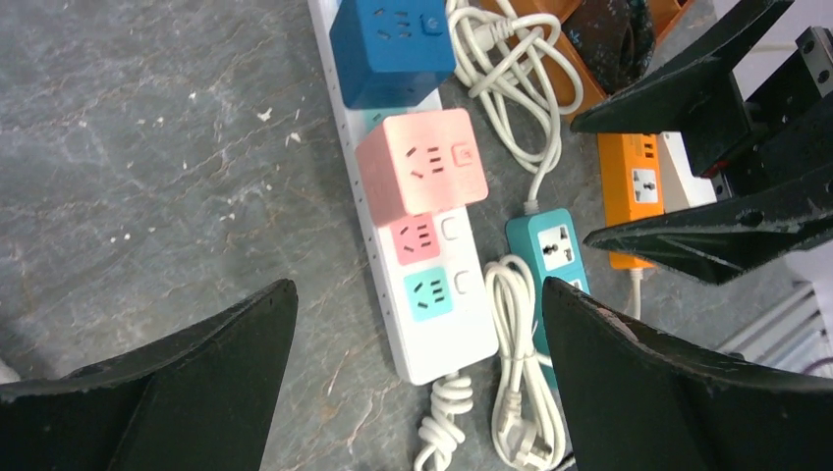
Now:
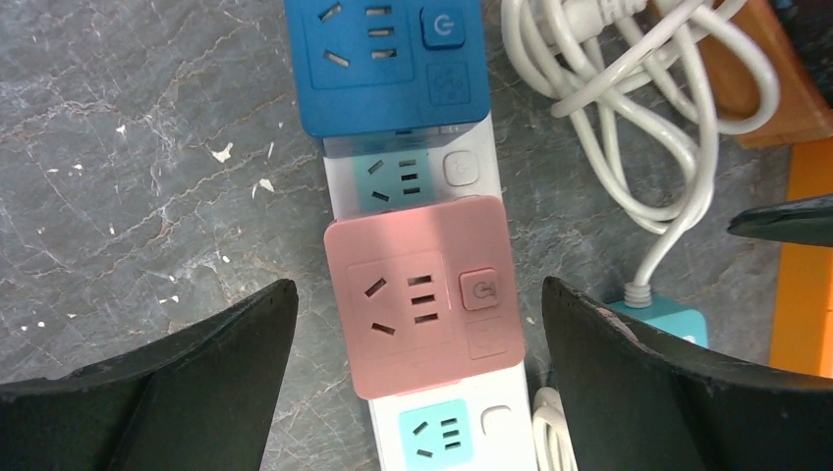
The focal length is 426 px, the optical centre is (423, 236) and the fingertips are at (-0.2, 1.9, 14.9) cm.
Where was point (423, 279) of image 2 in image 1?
[434, 149]
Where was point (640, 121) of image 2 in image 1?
[518, 98]
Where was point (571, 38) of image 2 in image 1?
[478, 48]
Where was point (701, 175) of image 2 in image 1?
[553, 132]
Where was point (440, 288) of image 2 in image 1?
[443, 154]
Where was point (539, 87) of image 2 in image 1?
[462, 79]
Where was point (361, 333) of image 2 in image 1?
[405, 177]
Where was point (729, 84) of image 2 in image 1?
[558, 87]
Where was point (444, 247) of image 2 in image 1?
[444, 132]
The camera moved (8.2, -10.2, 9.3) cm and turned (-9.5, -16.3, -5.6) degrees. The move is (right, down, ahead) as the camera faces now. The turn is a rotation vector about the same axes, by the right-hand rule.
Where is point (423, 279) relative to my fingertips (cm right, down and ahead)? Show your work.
Same point in image 1: (434, 149)
Lens distortion: small
Without the rotation = (434, 149) rotated by (9.5, 16.3, 5.6) degrees = (577, 73)
Parallax in y = 73 - 279 = -206 px
Pixels from centre = 73 - 236 = -163 px
Depth = (focal length * move down - pixels from centre * move ahead) / parallax = (426 * (-10.2) - (-163) * 9.3) / (-206) = (-4345.2 - (-1515.9)) / (-206) = -2829.3 / (-206) = 13.7 cm
Right of the camera = (x - centre x) * depth / focal length = (423 - 423) * 13.7 / 426 = 0.0 cm
Down from the camera = (y - centre y) * depth / focal length = (279 - 236) * 13.7 / 426 = 1.4 cm
From the fingertips = (right, down, depth) - fingertips = (0.0, 1.4, 13.7) - (-0.2, 1.9, 14.9) = (0.2, -0.5, -1.2) cm
If I closed now, would that point be between the fingertips? maybe
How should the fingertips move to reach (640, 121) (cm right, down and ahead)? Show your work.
Same point in image 1: (518, 98)
Lens distortion: small
Without the rotation = (518, 98) rotated by (9.5, 16.3, 5.6) degrees = (692, 10)
Parallax in y = 10 - 121 = -111 px
Pixels from centre = 10 - 236 = -226 px
Depth = (focal length * move down - pixels from centre * move ahead) / parallax = (426 * (-10.2) - (-226) * 9.3) / (-111) = (-4345.2 - (-2101.8)) / (-111) = -2243.4 / (-111) = 20.2 cm
Right of the camera ≈ 10.4 cm
Down from the camera ≈ -5.6 cm
From the fingertips = (right, down, depth) - fingertips = (10.4, -5.6, 20.2) - (-0.2, 1.9, 14.9) = (10.6, -7.5, 5.3) cm
If I closed now, would that point be between the fingertips? no
